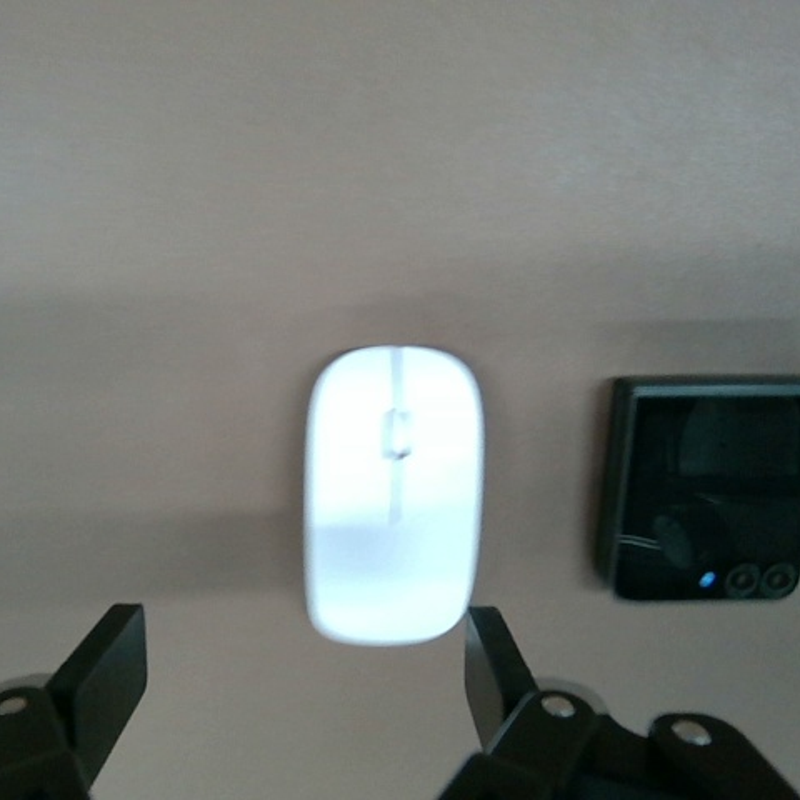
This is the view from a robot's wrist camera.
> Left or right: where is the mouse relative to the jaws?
The answer is right.
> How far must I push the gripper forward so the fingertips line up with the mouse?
Something like 1.9 inches.
